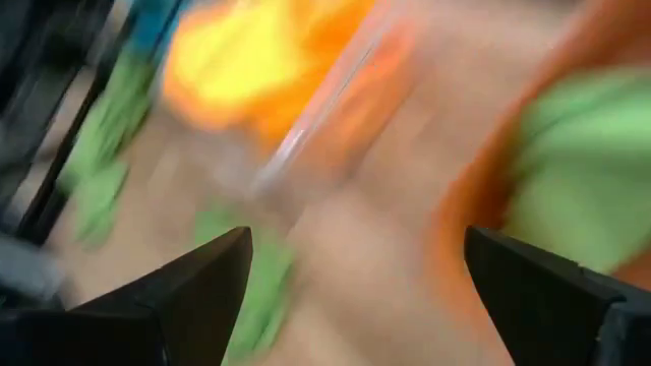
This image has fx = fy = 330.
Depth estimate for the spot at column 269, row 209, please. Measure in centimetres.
42.0 centimetres
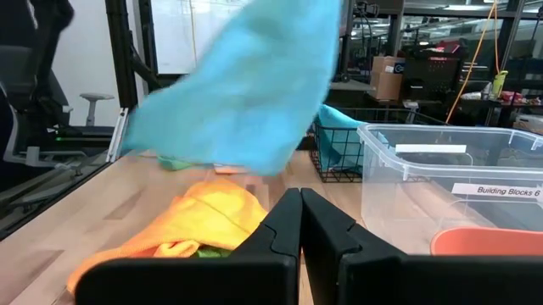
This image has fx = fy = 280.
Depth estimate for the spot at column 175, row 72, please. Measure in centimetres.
305.7 centimetres
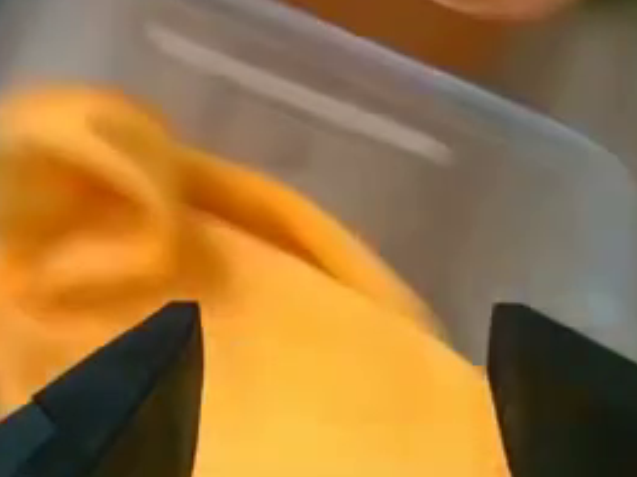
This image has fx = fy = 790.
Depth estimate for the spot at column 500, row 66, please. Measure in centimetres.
43.2 centimetres
